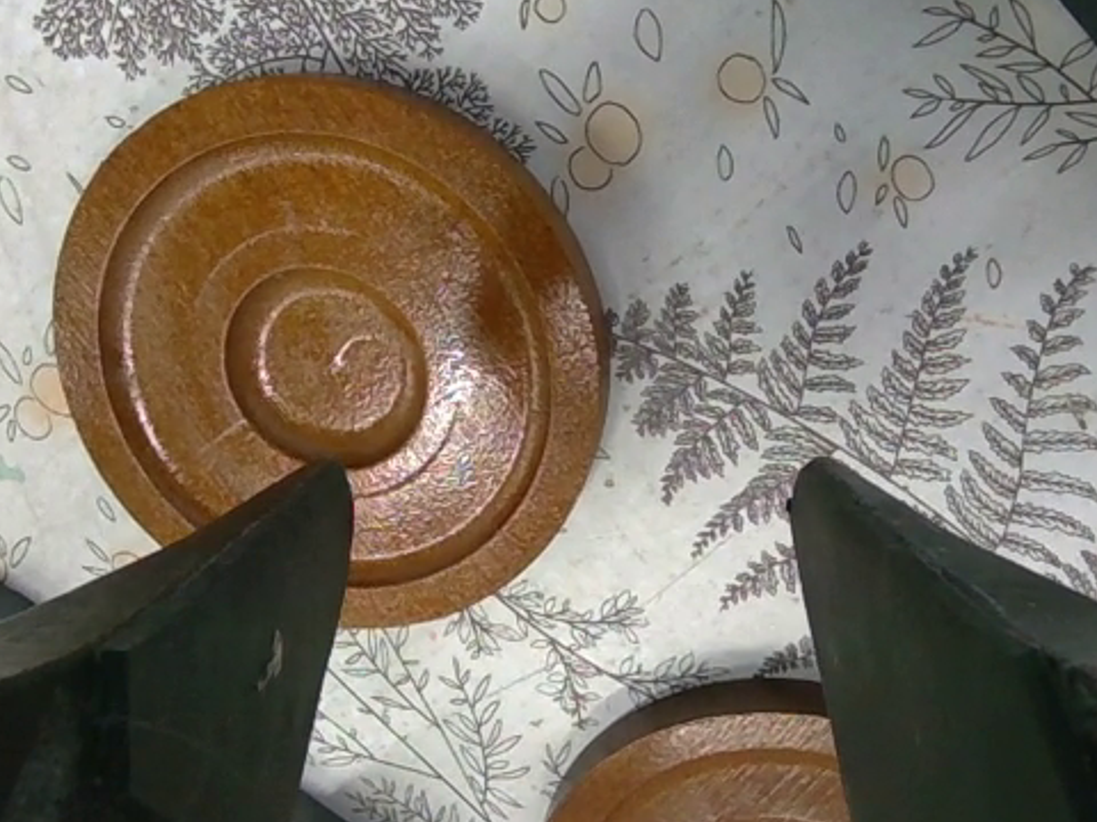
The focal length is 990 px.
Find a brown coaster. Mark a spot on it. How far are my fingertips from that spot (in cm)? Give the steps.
Where the fingertips would meet: at (570, 480), depth ~ 14.9 cm
Brown coaster: at (327, 302), depth ~ 18.8 cm
Forward = object depth - fingertip depth = 18.8 - 14.9 = 3.9 cm
Right of the fingertips ~ -4.6 cm
Down from the fingertips ~ -2.9 cm
Distance = sqrt(forward**2 + right**2 + down**2) = sqrt(3.9**2 + (-4.6)**2 + (-2.9)**2) = 6.7 cm
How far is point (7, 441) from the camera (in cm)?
21.8
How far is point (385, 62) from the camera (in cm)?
18.0
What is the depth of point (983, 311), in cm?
17.4
